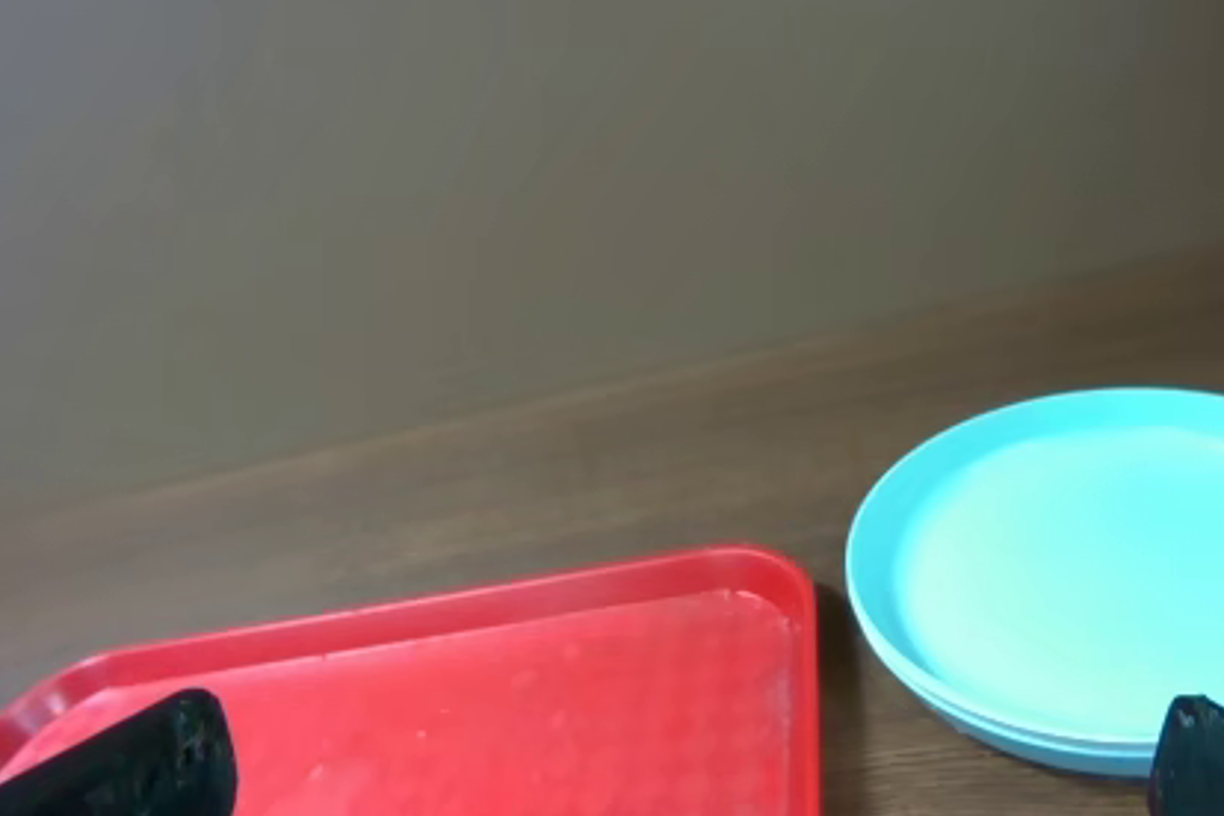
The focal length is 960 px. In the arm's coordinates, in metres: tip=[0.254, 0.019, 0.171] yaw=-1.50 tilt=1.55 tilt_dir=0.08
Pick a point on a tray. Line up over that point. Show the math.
Tray: pixel (527, 746)
Spot straight below the gripper: below the image
Error right in the image ≈ -0.124 m
Error up in the image ≈ 0.202 m
Image right, in the arm's axes = (cos(yaw), sin(yaw)) = (cos(-1.50), sin(-1.50)) = (0.071, -0.997)
Image up, in the arm's axes = (-sin(yaw), cos(yaw)) = (0.997, 0.071)
Move = error right × image right + error up × image up = -0.124 × (0.071, -0.997) + 0.202 × (0.997, 0.071) = (0.193, 0.138) m
New position = tip + move = (0.254, 0.019) + (0.193, 0.138) = (0.447, 0.157) m
Length of the move = √(0.193² + 0.138²) = 0.237 m
Lined up before the move (within 0.02 m)? 0.237 ≥ 0.02, so no
